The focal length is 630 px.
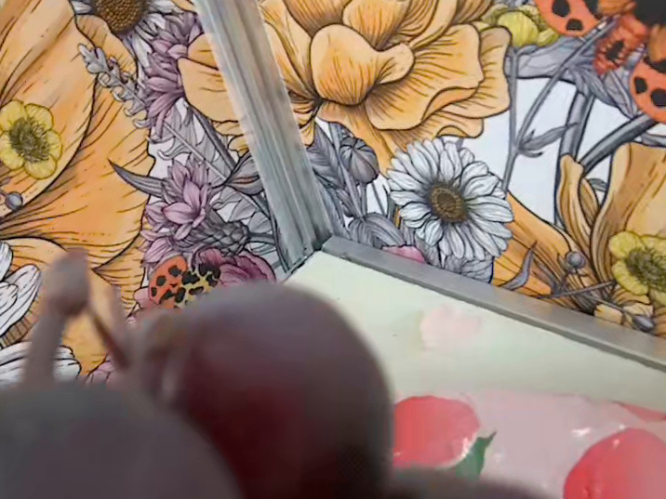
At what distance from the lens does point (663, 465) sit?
0.859 feet

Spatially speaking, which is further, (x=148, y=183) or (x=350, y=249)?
(x=350, y=249)

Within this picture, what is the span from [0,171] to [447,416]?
411 millimetres

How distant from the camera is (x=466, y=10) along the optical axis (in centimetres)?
48.0

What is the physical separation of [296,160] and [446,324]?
25.0 cm

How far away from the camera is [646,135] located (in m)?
0.444

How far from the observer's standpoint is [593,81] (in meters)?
0.448

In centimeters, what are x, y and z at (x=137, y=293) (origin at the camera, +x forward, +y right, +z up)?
(62.6, -20.6, -4.4)

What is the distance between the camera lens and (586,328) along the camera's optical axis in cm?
54.2

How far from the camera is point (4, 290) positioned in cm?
52.4

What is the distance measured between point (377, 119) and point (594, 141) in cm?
19.1

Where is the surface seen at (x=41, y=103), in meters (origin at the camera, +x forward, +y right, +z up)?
(0.520, -0.254, 0.119)

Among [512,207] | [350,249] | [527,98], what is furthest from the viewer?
[350,249]

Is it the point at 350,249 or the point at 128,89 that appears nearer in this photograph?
the point at 128,89

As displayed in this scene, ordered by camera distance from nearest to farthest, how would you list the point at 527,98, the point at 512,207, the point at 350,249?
the point at 527,98
the point at 512,207
the point at 350,249

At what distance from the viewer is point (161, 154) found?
0.615m

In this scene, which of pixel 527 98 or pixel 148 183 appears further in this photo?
pixel 148 183

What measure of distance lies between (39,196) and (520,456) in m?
0.439

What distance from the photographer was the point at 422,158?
1.933ft

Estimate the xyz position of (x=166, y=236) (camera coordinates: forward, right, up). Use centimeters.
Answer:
(63.8, -17.5, 1.1)

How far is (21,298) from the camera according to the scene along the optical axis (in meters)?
0.538

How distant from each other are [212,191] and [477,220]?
265 millimetres

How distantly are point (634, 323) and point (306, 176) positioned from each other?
1.127ft
